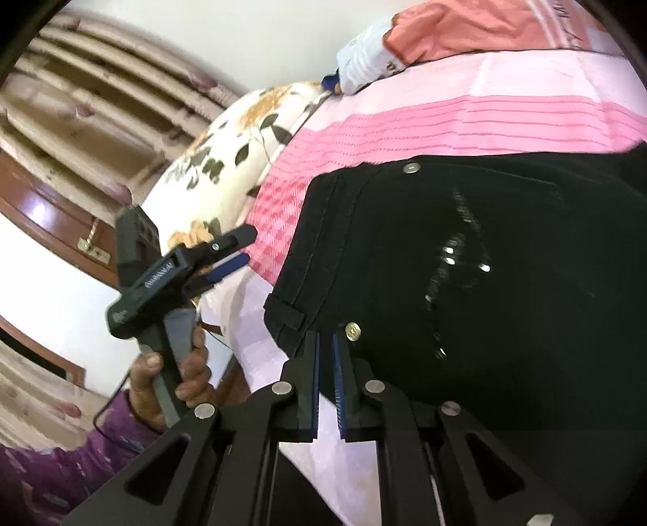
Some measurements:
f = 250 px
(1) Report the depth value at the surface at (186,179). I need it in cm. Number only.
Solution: 52.1
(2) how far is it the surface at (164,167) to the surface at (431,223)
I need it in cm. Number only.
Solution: 106.0
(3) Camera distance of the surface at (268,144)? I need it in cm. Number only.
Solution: 45.6
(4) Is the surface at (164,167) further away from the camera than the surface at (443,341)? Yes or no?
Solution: yes
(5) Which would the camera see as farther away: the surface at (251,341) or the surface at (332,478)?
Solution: surface at (251,341)
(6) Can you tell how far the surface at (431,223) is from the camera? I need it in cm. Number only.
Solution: 11.4
